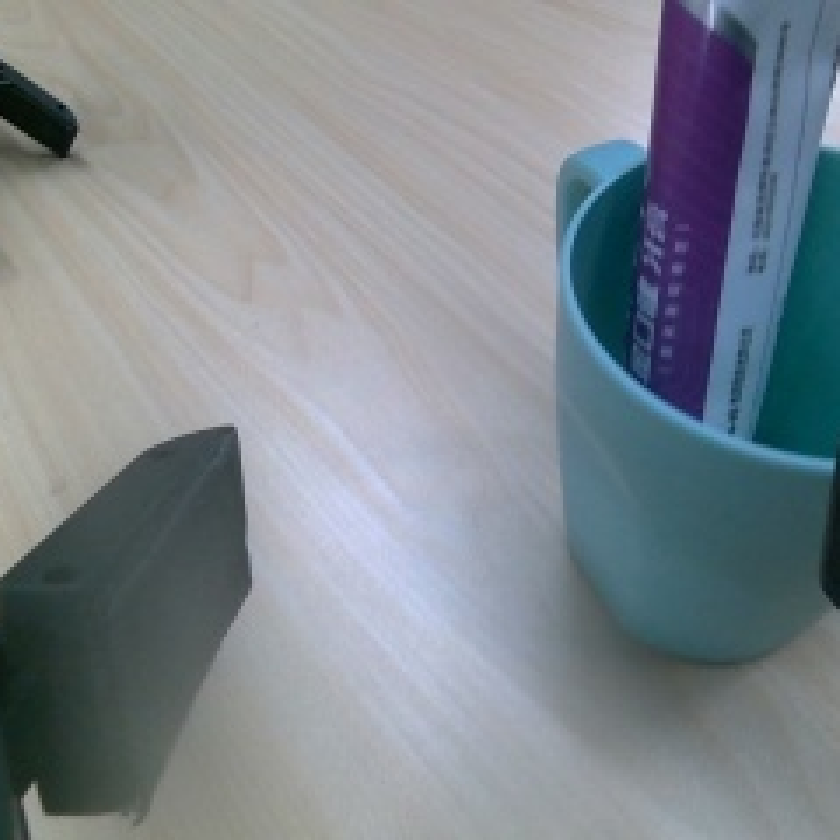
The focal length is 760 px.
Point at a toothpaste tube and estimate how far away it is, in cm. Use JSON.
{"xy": [750, 50], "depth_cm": 13.4}
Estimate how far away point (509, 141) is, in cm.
34.7
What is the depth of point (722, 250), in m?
0.149
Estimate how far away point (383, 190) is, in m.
0.328
